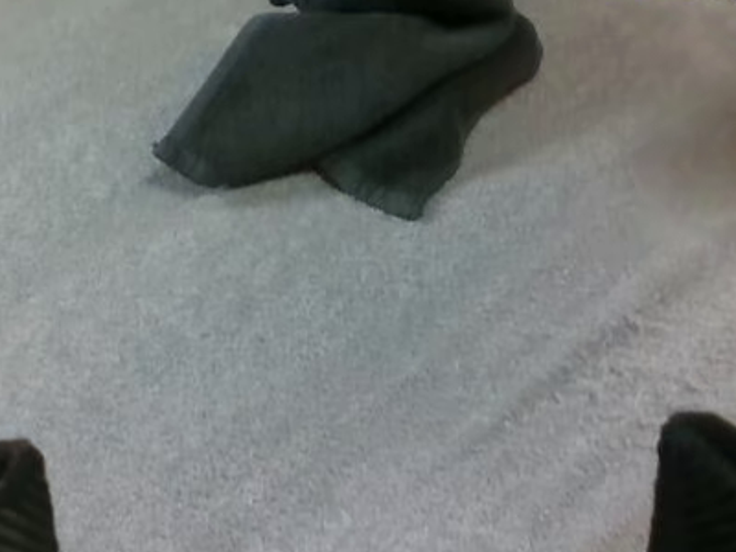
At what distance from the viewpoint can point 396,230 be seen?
579 millimetres

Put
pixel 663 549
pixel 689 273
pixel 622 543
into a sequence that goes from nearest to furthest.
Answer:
pixel 663 549 < pixel 622 543 < pixel 689 273

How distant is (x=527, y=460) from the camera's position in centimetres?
48.7

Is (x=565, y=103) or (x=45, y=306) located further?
(x=565, y=103)

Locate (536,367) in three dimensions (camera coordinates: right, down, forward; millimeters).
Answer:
(77, 42, 522)

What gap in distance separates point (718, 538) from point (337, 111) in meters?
0.500

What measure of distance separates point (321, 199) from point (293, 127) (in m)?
0.042

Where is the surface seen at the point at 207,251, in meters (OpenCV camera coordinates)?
(-0.081, -0.012, 0.562)

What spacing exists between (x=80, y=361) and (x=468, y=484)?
0.183 meters

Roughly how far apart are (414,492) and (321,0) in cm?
28.1

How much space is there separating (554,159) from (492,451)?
20.3cm

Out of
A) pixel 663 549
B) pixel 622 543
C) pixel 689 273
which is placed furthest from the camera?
pixel 689 273

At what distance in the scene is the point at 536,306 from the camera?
1.799 ft

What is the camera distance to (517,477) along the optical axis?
481mm

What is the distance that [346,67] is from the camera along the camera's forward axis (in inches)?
23.10

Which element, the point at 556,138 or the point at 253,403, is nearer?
the point at 253,403

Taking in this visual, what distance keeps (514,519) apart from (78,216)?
26.8 cm

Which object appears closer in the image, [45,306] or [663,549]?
[663,549]

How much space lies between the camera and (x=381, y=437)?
49.0cm

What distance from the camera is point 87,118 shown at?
0.626 meters

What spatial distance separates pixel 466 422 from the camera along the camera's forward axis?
499 mm

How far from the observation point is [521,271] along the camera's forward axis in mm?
564

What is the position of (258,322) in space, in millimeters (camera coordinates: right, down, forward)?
(-52, 22, 530)
